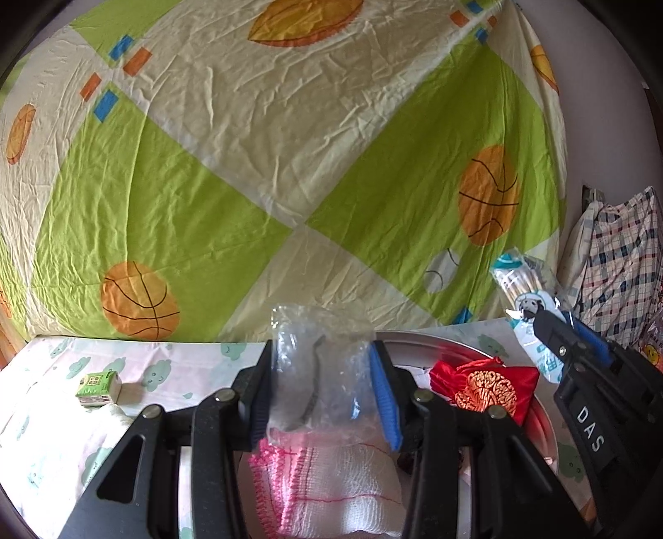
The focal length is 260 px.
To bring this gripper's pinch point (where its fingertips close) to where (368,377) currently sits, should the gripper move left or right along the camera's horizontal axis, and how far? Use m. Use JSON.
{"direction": "right", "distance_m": 0.020}

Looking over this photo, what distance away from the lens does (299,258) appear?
0.325m

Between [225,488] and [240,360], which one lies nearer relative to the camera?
[225,488]

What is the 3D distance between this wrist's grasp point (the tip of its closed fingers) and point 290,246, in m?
0.204

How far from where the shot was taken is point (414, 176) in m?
0.304

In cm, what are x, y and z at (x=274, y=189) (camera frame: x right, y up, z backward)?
(-5.7, 10.7, -27.1)

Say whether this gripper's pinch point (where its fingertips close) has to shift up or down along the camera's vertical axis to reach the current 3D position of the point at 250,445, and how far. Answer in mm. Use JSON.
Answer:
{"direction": "down", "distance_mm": 17}

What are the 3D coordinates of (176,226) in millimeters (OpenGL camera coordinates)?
(-179, 69, -264)

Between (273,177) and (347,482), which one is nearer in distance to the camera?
(347,482)

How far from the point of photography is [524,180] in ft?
0.994

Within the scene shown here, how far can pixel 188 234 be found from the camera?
272mm

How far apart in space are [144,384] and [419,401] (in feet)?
1.163

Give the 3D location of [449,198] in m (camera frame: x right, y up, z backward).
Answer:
(0.181, 0.123, -0.319)

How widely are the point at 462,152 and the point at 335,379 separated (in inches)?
14.04

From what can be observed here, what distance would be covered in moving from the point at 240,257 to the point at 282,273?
6.0cm

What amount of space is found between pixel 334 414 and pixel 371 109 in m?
0.305

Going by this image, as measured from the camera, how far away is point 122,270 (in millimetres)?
271

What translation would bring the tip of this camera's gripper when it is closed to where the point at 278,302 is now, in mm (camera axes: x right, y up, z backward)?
(-64, 8, -223)

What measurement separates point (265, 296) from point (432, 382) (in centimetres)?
24.1

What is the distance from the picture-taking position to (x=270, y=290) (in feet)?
1.120

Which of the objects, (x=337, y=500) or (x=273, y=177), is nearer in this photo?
(x=337, y=500)

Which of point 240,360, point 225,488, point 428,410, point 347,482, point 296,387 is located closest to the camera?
point 225,488

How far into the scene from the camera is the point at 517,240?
0.346 meters

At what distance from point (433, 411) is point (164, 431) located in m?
0.088

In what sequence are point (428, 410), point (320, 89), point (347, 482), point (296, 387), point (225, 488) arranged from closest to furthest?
point (225, 488) → point (428, 410) → point (296, 387) → point (347, 482) → point (320, 89)

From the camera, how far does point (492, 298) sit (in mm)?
389

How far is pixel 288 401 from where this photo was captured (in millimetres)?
98
